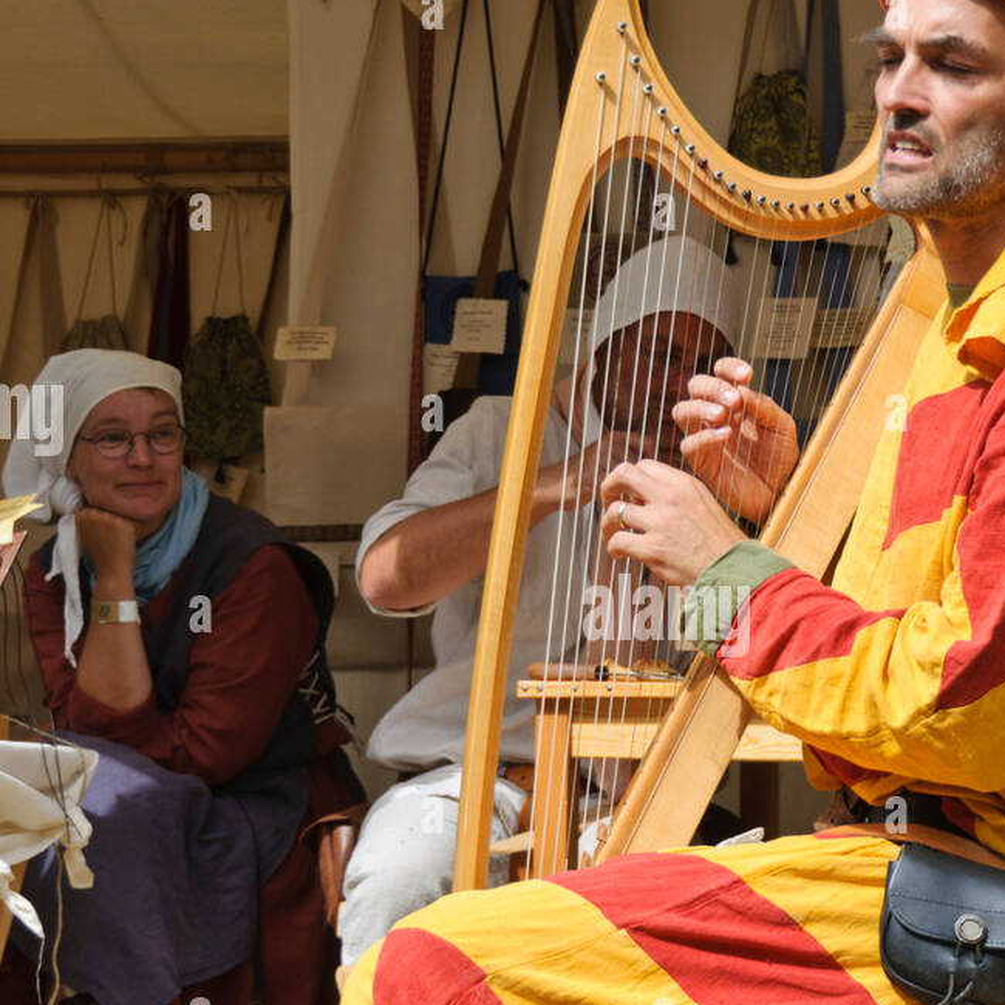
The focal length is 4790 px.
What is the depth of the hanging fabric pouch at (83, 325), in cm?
1141.4
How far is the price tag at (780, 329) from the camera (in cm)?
818.0
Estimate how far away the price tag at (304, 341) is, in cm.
973.4
